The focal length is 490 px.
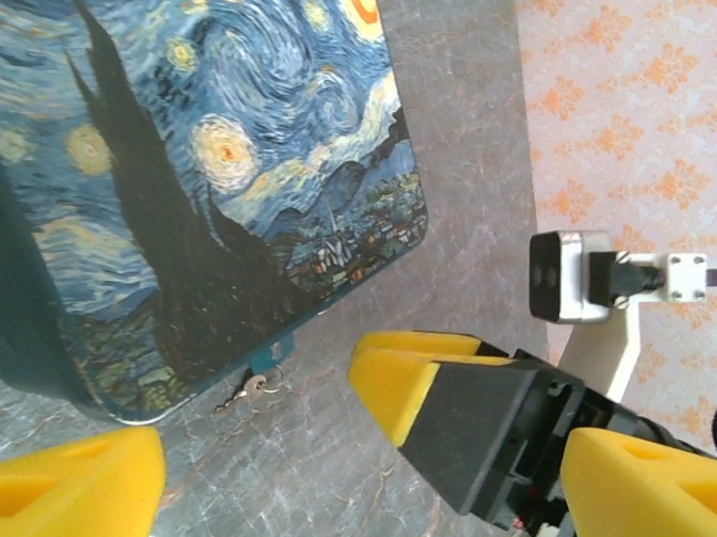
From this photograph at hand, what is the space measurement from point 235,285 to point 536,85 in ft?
2.145

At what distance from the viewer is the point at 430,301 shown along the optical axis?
38.9 centimetres

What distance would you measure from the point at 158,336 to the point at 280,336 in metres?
0.043

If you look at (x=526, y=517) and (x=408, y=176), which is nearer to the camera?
(x=526, y=517)

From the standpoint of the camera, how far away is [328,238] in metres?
0.179

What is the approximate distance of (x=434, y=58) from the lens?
1.402ft

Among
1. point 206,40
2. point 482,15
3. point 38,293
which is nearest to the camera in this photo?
point 38,293

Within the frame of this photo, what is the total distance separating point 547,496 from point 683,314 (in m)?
0.499

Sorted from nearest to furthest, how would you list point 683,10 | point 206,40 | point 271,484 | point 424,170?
point 206,40, point 271,484, point 424,170, point 683,10

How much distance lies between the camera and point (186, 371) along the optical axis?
5.08 inches

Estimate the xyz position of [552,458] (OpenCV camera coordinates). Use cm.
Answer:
(7.2, 7.0, 17.8)

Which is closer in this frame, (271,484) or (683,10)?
(271,484)

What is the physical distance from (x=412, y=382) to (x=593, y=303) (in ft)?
0.284

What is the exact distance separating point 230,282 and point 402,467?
24.7 centimetres

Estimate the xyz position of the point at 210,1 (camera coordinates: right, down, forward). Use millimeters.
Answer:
(-44, -80, 144)

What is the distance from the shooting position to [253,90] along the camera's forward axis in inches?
6.11

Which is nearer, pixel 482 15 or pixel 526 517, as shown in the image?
pixel 526 517

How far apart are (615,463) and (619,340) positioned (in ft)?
0.466

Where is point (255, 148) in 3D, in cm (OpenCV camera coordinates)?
(-3.3, -3.8, 15.5)

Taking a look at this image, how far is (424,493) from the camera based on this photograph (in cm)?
35.8

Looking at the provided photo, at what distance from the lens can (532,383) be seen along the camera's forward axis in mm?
179

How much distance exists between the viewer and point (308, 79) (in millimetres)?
176

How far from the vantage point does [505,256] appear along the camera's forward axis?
0.526 metres
